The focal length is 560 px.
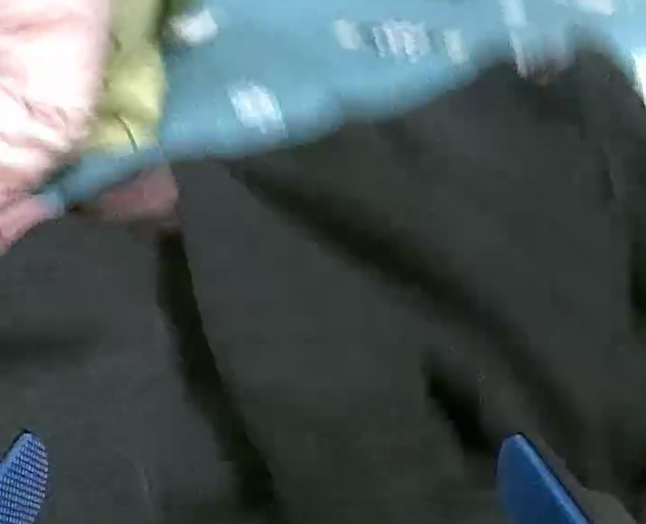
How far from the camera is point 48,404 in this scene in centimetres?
25.3

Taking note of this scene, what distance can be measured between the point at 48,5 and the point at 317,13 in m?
0.501

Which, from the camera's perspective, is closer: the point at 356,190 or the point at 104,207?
the point at 356,190

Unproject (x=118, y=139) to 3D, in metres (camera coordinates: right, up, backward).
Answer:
(-0.203, 0.124, -0.528)

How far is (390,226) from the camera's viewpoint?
250 mm

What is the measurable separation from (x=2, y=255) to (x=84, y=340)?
88mm

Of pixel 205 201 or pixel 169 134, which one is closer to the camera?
pixel 205 201

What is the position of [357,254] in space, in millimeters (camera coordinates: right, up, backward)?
(16, 3, -255)

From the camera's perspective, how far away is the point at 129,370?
0.266 m

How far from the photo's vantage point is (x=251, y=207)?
0.277m

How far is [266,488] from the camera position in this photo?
0.216m

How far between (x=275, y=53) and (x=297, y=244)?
50.9cm

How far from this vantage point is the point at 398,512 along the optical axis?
0.640 ft

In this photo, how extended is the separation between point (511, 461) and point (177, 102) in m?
0.581

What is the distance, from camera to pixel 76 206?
348 millimetres

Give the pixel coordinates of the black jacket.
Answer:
(411, 327)

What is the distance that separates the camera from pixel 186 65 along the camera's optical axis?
0.688m

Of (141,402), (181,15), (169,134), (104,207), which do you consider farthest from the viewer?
(181,15)
